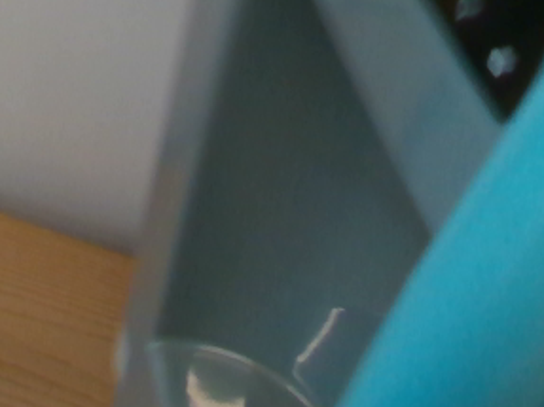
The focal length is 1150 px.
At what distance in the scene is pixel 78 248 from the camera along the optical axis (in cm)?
63.5

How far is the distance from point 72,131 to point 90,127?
0.010 metres

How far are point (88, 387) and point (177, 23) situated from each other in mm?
186

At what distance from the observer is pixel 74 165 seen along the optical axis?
623mm

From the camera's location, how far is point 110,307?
616 millimetres

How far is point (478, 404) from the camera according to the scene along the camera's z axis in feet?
0.396

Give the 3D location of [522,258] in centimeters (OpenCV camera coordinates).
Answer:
(2.4, 0.5, 11.1)

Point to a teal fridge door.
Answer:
[298,199]

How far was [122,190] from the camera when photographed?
62.9 centimetres

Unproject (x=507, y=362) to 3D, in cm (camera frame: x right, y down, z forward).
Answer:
(2.3, 1.6, 11.7)

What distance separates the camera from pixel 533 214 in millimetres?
109

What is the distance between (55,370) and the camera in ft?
1.911

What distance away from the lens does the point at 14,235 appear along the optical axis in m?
0.628
